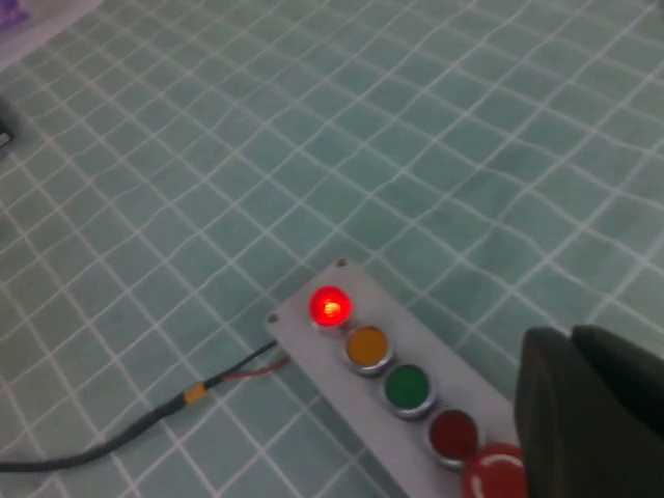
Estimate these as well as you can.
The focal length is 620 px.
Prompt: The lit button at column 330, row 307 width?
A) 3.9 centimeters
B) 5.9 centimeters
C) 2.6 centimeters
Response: C)

